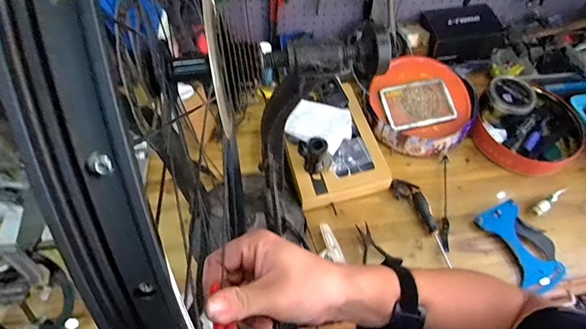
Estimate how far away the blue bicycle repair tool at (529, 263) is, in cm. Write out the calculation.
Edge pixels: (490, 207), (552, 289)
Actual size across the line of sight ≈ 23.4 cm
Apparent size = sqrt((552 - 490)^2 + (289 - 207)^2) = 103 px
Focal length ≈ 350 px
Depth = focal length * actual size / apparent size = 350 * 23.4 / 103 = 79.5 cm
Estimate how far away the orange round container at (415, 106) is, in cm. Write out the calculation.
Edge pixels: (367, 100), (476, 100)
Actual size across the line of sight ≈ 29.7 cm
Apparent size = 476 - 367 = 109 px
Depth = focal length * actual size / apparent size = 350 * 29.7 / 109 = 95.4 cm
